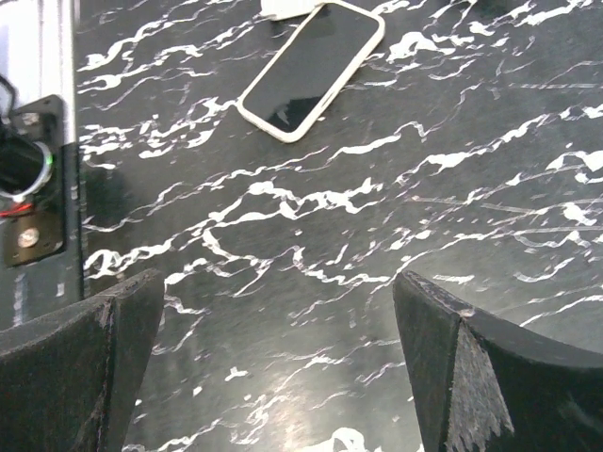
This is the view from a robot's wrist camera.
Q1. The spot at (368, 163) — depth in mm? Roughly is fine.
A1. 356 mm

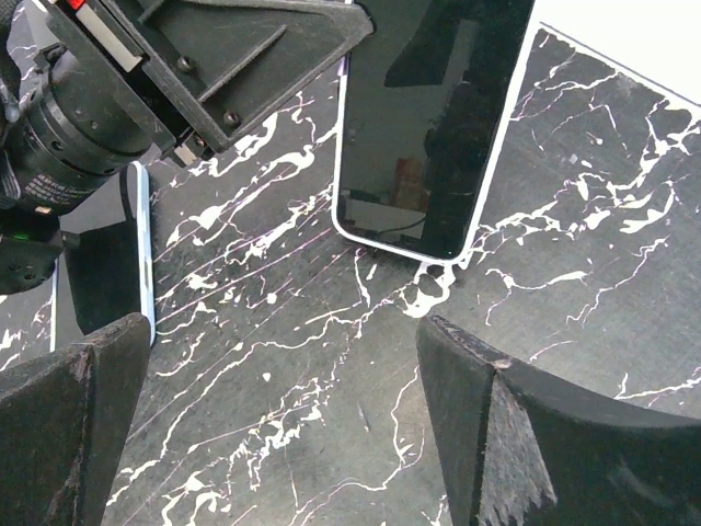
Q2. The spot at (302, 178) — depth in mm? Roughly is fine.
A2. 326 mm

